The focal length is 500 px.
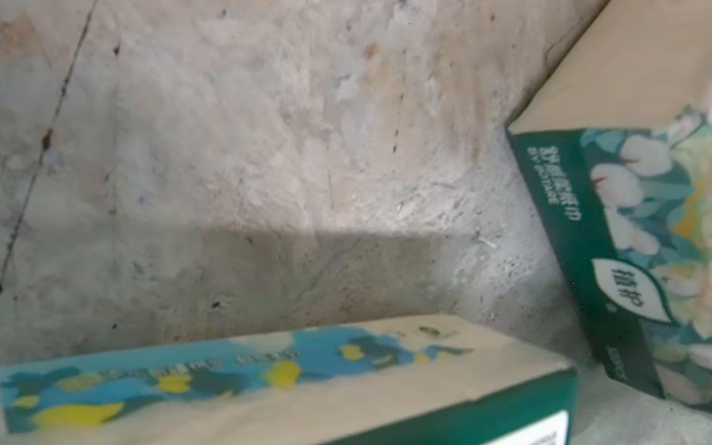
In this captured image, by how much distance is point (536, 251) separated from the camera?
8.60 inches

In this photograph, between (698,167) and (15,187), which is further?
(698,167)

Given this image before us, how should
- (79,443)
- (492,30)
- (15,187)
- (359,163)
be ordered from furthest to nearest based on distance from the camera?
(492,30) → (359,163) → (15,187) → (79,443)

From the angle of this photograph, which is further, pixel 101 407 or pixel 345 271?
pixel 345 271

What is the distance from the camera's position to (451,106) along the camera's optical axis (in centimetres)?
17.9

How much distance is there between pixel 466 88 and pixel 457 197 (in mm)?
33

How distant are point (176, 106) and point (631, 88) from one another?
0.136 metres

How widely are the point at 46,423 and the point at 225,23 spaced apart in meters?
0.095

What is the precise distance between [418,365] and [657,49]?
124mm

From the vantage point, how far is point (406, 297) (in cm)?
17.9

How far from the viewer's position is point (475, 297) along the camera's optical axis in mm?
200

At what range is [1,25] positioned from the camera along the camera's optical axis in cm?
9.8

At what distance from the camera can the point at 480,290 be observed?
202mm

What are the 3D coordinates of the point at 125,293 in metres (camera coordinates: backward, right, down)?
(-0.119, -0.058, 0.017)

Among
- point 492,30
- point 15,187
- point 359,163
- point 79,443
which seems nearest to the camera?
point 79,443

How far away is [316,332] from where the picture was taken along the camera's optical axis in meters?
0.142

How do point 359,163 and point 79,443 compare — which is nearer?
point 79,443

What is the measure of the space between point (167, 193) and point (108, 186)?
14 mm

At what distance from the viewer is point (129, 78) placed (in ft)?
0.377

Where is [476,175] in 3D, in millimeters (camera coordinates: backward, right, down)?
(-191, 40, -14)

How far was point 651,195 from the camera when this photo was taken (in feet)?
0.568

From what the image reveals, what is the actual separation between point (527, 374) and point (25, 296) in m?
0.124

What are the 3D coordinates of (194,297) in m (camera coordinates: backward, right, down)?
(-0.131, -0.044, 0.019)
